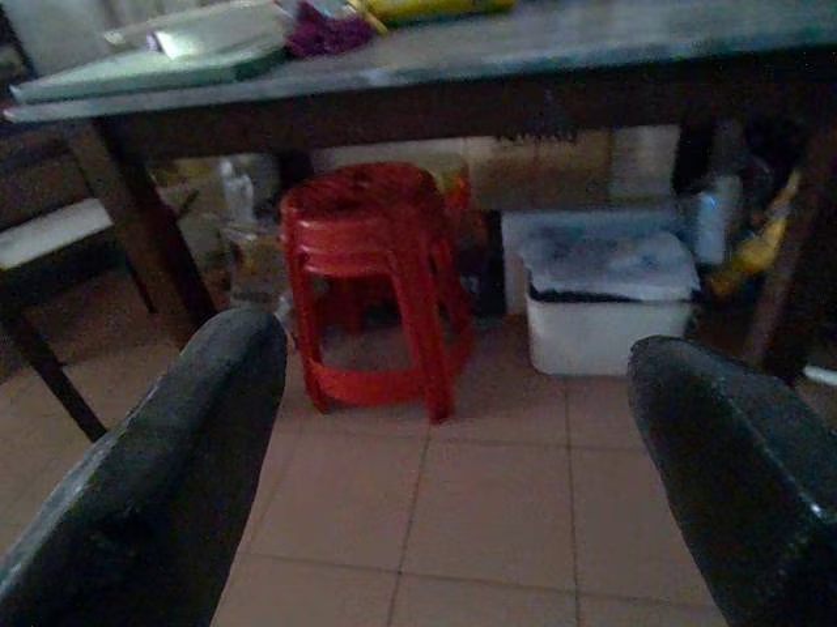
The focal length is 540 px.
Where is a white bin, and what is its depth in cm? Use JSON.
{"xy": [577, 338], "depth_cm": 109.5}
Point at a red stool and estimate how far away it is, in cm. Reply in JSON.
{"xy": [358, 221], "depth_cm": 89.9}
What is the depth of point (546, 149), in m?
1.122
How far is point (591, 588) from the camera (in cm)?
82.8
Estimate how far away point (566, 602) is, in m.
0.816
